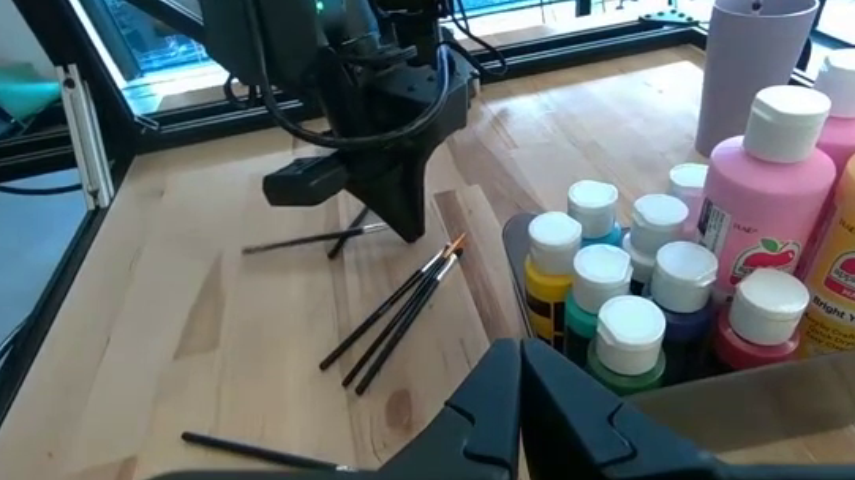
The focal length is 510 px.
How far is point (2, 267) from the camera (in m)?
0.463
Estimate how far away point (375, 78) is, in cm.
33.9
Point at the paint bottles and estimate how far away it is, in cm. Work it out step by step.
Position in the image: (767, 158)
Endpoints: (716, 296), (807, 88)
Size in the image = √((807 - 716)² + (296 - 88)²) = 227 px
Physical size ≈ 9.8 cm
Depth = focal length × physical size / size in the image = 510 × 9.8 / 227 = 22.0 cm
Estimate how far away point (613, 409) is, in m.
0.071
